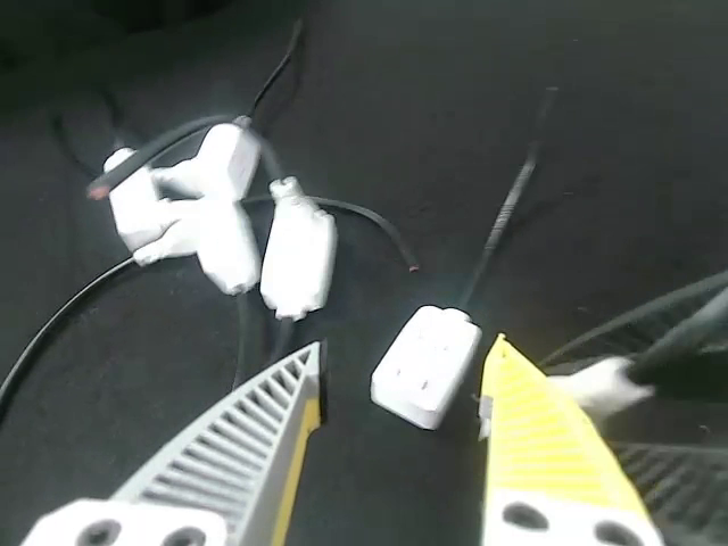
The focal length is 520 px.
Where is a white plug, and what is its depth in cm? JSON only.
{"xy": [418, 375], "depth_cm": 21.6}
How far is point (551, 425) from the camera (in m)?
0.09
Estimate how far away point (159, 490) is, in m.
0.08
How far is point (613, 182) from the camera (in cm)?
28.3
